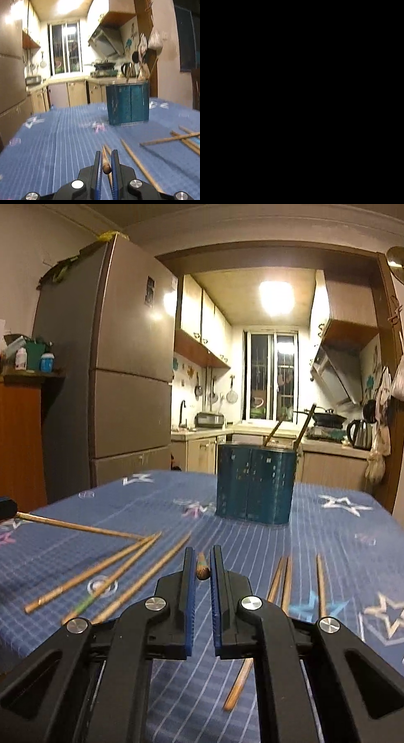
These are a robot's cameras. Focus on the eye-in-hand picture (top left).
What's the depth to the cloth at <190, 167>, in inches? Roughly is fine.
It's roughly 10 in from the lens.

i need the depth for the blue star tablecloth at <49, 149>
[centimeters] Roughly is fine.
Close to 37 cm.

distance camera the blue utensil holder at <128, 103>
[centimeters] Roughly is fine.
47 cm from the camera.

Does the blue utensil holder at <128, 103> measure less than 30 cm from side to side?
yep

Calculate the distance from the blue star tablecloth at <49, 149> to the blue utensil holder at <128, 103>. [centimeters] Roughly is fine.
Somewhere around 28 cm.

